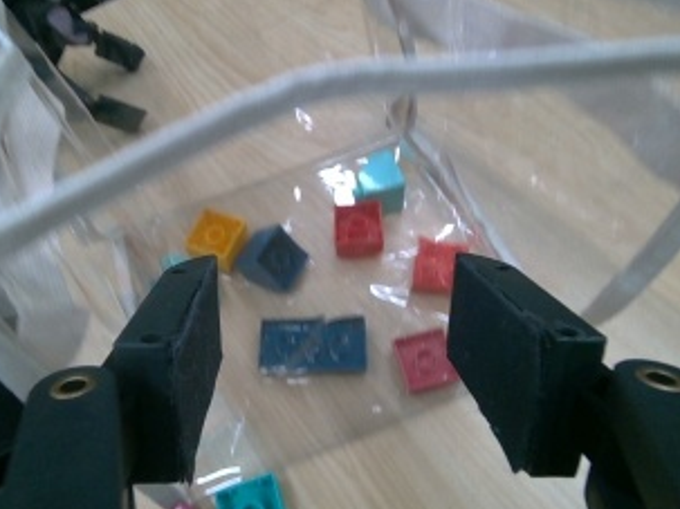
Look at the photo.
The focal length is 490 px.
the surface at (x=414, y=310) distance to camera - 31.3 centimetres
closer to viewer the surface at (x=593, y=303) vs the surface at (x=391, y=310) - The surface at (x=593, y=303)
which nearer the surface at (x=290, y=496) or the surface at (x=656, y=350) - The surface at (x=290, y=496)
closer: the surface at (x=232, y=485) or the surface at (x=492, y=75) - The surface at (x=492, y=75)
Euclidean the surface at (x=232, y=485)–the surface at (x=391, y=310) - 13.8 centimetres
